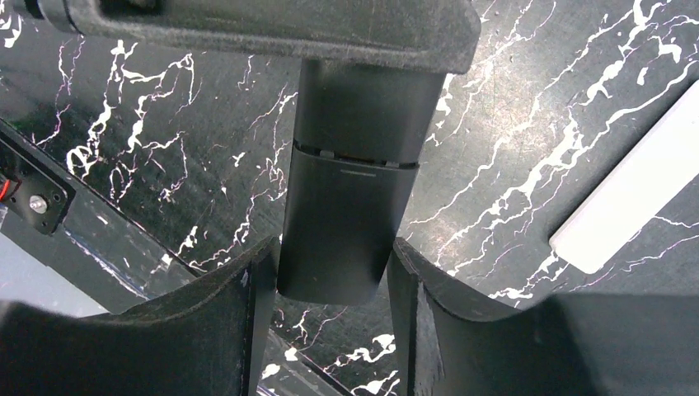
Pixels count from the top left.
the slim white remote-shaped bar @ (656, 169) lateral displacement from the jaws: right by 0.220 m
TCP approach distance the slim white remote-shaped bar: 0.088 m
